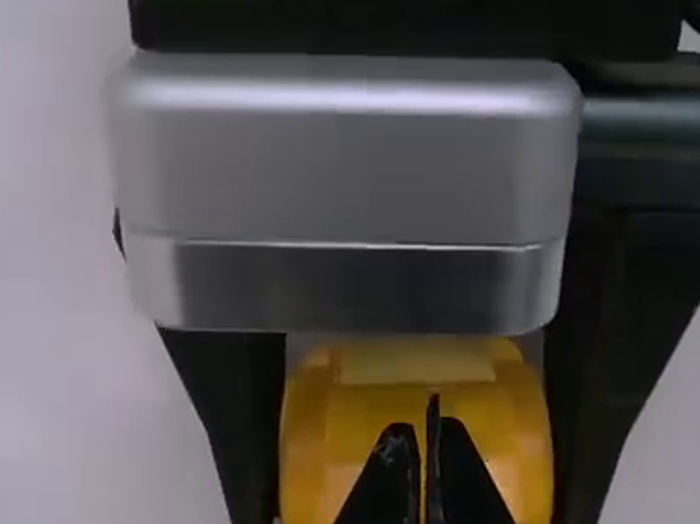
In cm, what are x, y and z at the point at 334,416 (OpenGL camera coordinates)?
(-0.3, -3.0, -14.6)

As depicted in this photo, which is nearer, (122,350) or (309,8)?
(309,8)

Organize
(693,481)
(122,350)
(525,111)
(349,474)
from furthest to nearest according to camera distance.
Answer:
(122,350) → (693,481) → (349,474) → (525,111)

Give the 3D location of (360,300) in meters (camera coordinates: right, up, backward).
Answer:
(0.001, -0.005, -0.090)

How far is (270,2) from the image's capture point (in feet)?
0.284

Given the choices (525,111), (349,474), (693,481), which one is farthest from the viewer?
(693,481)

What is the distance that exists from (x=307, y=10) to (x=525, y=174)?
0.107 feet

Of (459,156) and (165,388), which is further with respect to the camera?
(165,388)

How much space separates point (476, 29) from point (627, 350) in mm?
70

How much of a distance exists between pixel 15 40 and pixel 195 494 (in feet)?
0.505

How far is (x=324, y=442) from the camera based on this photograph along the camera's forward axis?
0.144 metres

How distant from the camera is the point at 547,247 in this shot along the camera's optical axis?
0.087 meters

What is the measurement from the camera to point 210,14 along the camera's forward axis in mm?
87

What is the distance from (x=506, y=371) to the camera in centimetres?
15.3

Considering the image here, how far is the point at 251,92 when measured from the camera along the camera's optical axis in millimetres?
82

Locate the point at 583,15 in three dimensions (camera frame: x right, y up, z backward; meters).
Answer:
(0.028, 0.029, -0.083)

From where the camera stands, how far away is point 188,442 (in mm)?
182

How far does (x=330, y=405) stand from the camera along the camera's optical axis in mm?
148

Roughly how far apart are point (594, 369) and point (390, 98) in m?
0.074

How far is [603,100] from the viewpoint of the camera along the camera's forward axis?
0.093 meters

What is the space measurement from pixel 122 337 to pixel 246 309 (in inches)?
4.43

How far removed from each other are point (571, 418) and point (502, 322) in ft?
0.203
